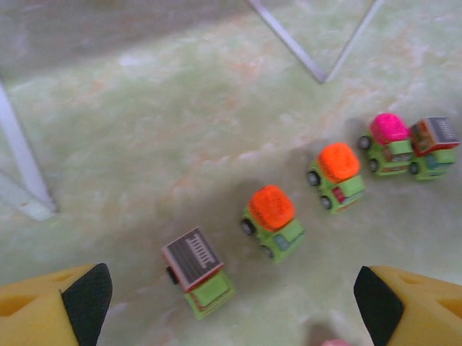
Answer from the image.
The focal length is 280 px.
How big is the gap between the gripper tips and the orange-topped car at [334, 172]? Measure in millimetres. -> That's about 148 mm.
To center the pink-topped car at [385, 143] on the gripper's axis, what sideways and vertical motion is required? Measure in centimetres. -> In the gripper frame, pointing the fingers straight at the pink-topped car at [385, 143] calls for a shift of 13.0 cm to the right and 2.5 cm down.
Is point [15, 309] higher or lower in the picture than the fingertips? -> In the picture, point [15, 309] appears lower than the fingertips.
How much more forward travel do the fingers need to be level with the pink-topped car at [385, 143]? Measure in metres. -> Around 0.160 m forward.
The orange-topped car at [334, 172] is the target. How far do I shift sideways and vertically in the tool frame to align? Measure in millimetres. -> Shift 76 mm to the right and 33 mm down.
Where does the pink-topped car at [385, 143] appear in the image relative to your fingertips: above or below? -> The pink-topped car at [385, 143] appears above the fingertips in the image.
